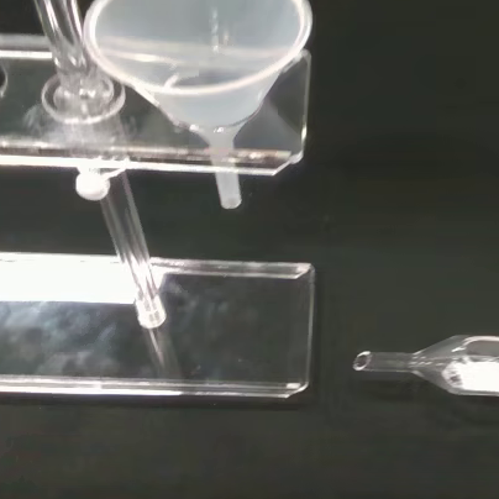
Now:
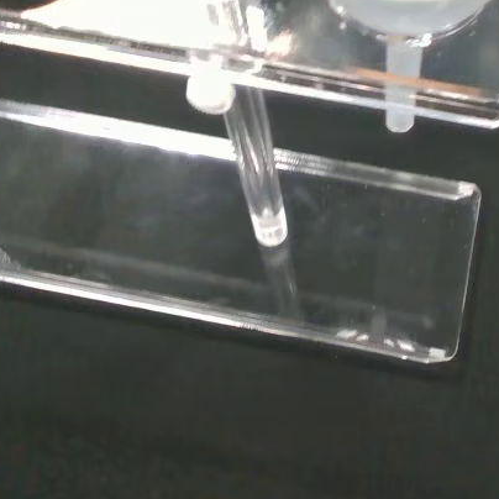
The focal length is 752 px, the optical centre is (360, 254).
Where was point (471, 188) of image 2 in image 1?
[307, 267]
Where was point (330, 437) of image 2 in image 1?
[214, 464]
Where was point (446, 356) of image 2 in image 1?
[300, 387]
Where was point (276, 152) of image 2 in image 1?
[152, 257]
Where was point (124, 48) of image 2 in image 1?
[33, 154]
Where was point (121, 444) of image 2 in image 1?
[38, 497]
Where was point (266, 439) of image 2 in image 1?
[161, 474]
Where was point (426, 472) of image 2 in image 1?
[293, 477]
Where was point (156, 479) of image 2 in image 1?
out of view
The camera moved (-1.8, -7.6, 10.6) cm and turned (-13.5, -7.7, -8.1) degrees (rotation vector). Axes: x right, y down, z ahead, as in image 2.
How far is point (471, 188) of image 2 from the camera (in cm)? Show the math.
In image 1: (307, 267)
Lens distortion: small
With the camera's turn undone = (307, 267) rotated by (13.5, 7.7, 8.1) degrees = (420, 87)
Shift in y = 87 - 188 = -101 px
Pixels from centre = 87 - 254 = -167 px
Depth = (focal length * move down - pixels from centre * move ahead) / shift = (752 * (-7.6) - (-167) * 10.6) / (-101) = (-5715.2 - (-1770.2)) / (-101) = -3945 / (-101) = 39.1 cm
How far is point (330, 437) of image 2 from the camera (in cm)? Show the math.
In image 1: (214, 464)
Lens distortion: small
With the camera's turn undone = (214, 464) rotated by (13.5, 7.7, 8.1) degrees = (306, 266)
Shift in y = 266 - 437 = -171 px
Pixels from centre = 266 - 254 = 12 px
Depth = (focal length * move down - pixels from centre * move ahead) / shift = (752 * (-7.6) - 12 * 10.6) / (-171) = (-5715.2 - 127.2) / (-171) = -5842.4 / (-171) = 34.2 cm
